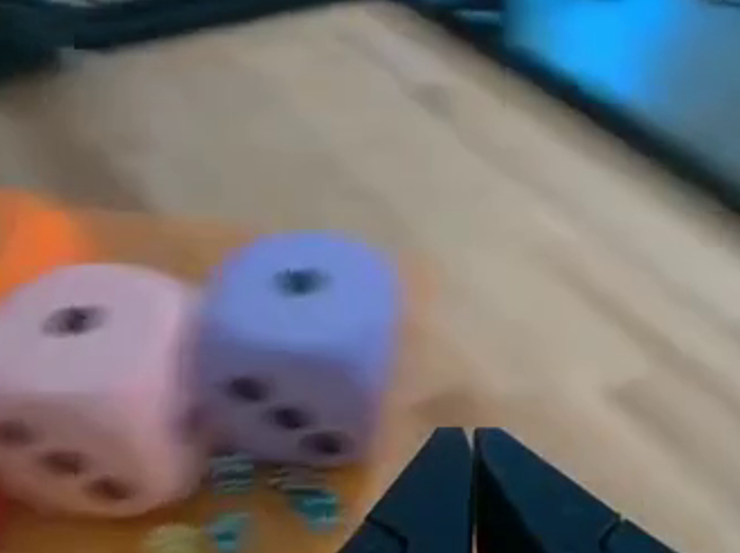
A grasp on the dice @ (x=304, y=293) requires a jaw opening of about 3.1 inches.
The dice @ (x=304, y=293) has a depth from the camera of 12.4 inches.
